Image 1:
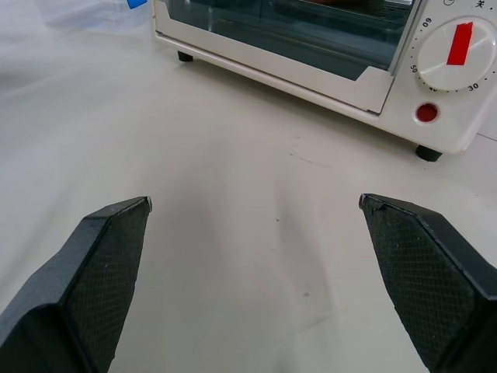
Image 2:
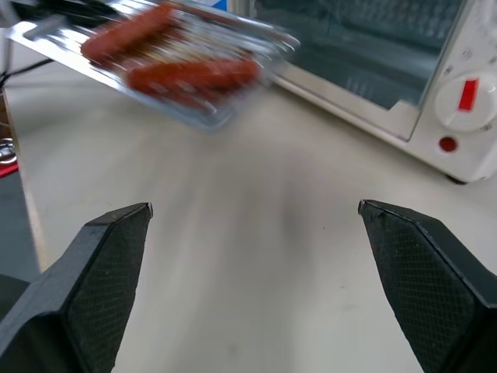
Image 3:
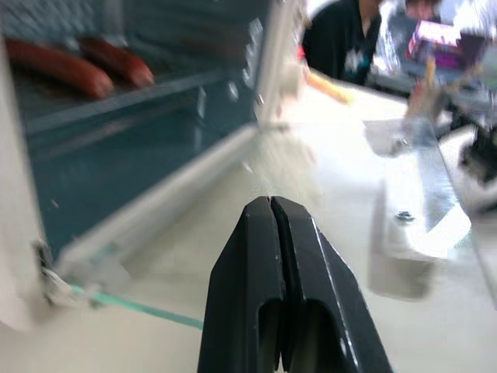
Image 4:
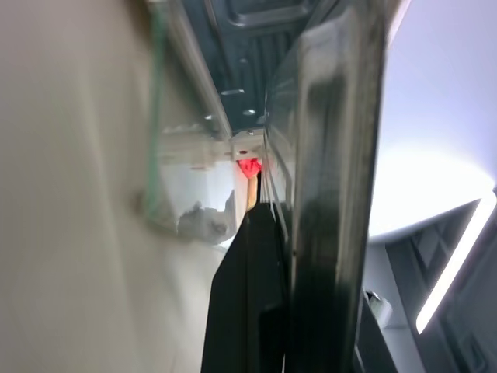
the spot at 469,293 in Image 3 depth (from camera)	231 mm.
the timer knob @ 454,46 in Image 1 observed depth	183 mm.
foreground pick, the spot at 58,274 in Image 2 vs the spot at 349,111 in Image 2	The spot at 58,274 in Image 2.
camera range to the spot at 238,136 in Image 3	351 mm.
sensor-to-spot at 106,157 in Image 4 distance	155 mm.
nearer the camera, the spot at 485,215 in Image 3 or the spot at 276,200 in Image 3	The spot at 276,200 in Image 3.
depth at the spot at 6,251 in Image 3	128 mm.
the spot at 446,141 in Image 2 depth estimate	246 mm.
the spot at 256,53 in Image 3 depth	332 mm.
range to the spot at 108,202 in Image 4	154 mm.
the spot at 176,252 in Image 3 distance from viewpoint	214 mm.
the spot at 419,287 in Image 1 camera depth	71 mm.
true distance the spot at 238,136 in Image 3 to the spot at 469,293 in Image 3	257 mm.
